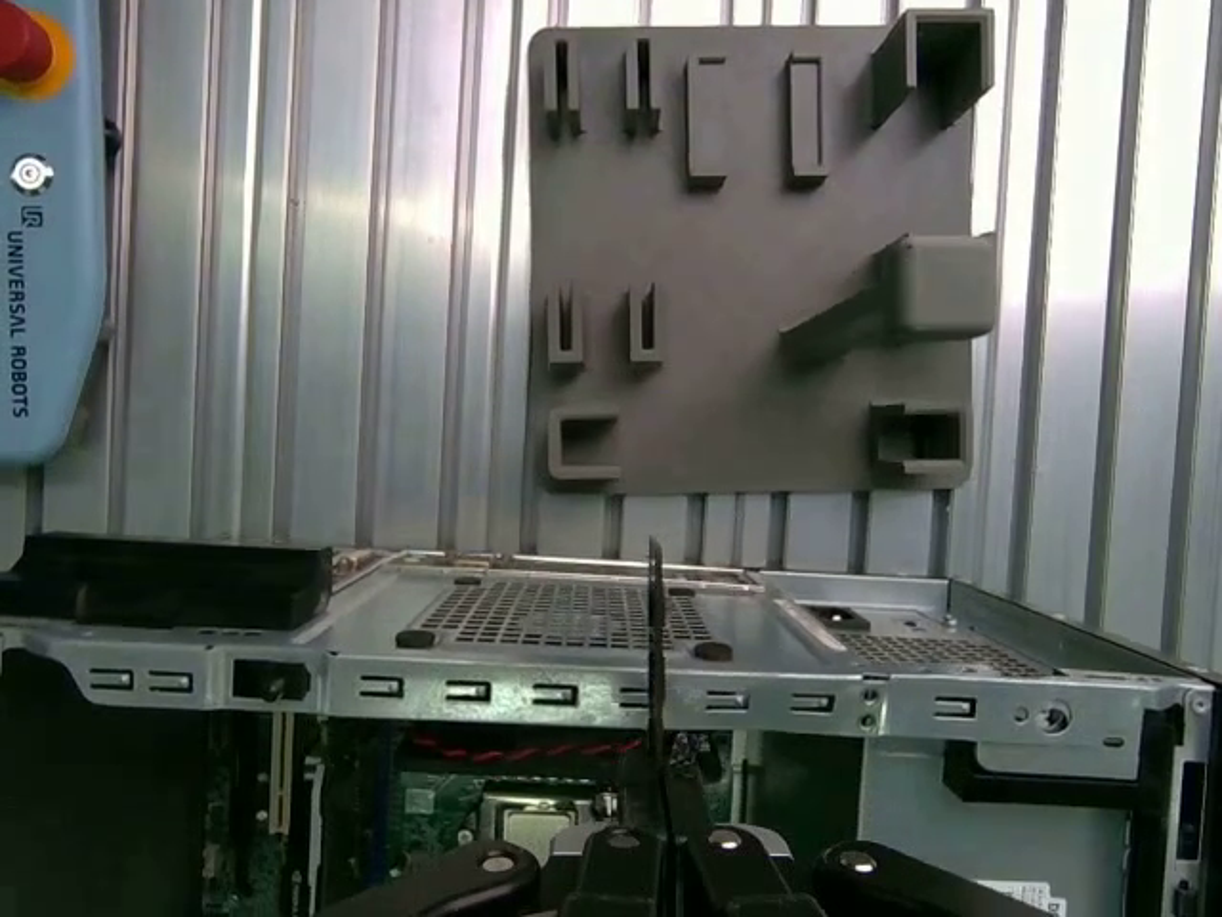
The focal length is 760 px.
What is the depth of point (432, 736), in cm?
20.8
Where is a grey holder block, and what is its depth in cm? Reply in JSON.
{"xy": [936, 52], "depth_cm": 33.5}
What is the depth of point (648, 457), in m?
0.36
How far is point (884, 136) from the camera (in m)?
0.35
